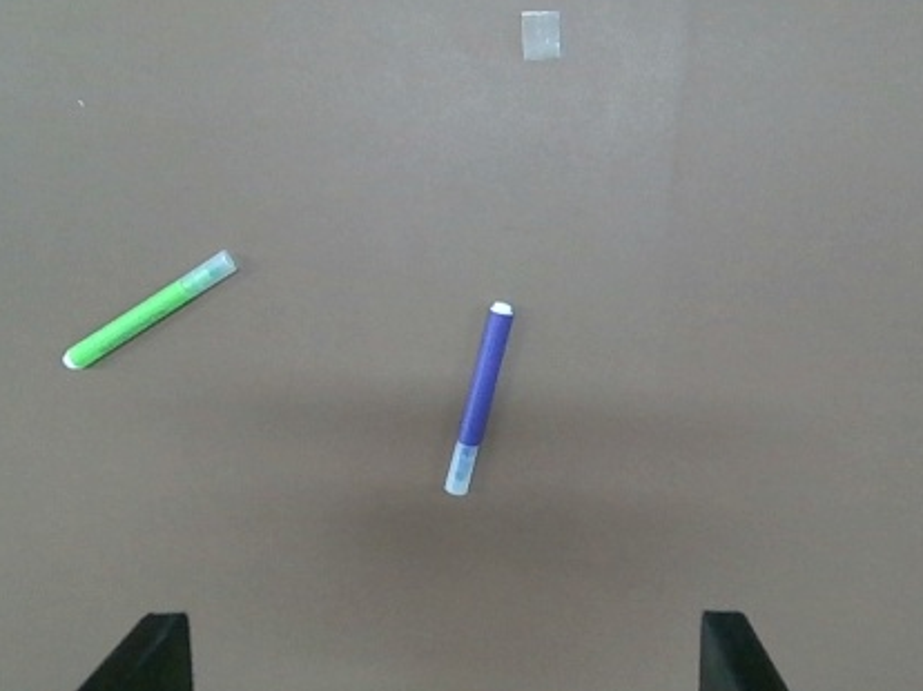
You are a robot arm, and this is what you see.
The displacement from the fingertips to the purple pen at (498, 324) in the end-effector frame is 0 inches to the right, 1 inch up and 16 inches forward.
